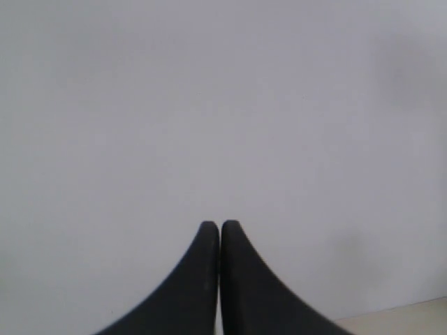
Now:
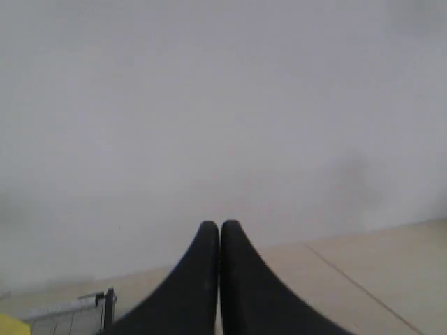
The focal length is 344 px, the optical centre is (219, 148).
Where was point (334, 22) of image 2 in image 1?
[323, 103]
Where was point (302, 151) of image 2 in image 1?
[299, 225]
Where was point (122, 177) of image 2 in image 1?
[119, 253]
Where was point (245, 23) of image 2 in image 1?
[240, 104]
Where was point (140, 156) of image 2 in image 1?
[137, 231]
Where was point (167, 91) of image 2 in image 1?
[167, 166]
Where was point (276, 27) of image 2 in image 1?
[269, 108]
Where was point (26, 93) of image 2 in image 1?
[31, 170]
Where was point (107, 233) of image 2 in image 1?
[100, 314]
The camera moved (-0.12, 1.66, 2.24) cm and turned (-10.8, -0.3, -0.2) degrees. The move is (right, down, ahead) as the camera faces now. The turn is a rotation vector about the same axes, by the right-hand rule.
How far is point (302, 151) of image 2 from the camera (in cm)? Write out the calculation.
Match in image 1: (299, 225)
Lens distortion: small
Corrected for the turn = (299, 225) rotated by (10.8, 0.3, 0.2) degrees = (299, 159)
Disparity in y = 159 - 151 = 8 px, too small to triangulate
Estimated depth ≈ 72.7 cm
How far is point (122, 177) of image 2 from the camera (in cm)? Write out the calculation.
Match in image 1: (119, 253)
Lens distortion: small
Corrected for the turn = (119, 253) rotated by (10.8, 0.3, 0.2) degrees = (124, 185)
Disparity in y = 185 - 177 = 8 px, too small to triangulate
Estimated depth ≈ 64.8 cm
